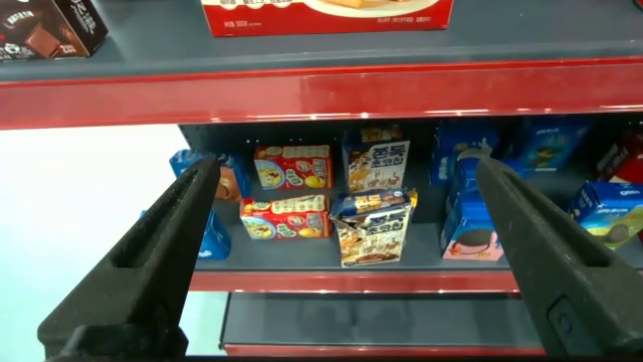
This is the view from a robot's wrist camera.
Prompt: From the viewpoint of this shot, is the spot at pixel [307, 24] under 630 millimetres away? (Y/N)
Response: Y

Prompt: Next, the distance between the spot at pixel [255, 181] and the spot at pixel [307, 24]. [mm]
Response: ~494 millimetres

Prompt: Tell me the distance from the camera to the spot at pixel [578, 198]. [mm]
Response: ~571 millimetres

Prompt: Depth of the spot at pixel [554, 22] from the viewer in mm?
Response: ~276 millimetres

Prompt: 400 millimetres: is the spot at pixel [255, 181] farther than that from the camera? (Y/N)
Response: Y

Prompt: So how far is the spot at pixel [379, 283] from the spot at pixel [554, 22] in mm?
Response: ~504 millimetres

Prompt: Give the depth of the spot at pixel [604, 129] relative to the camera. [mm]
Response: ~640 millimetres

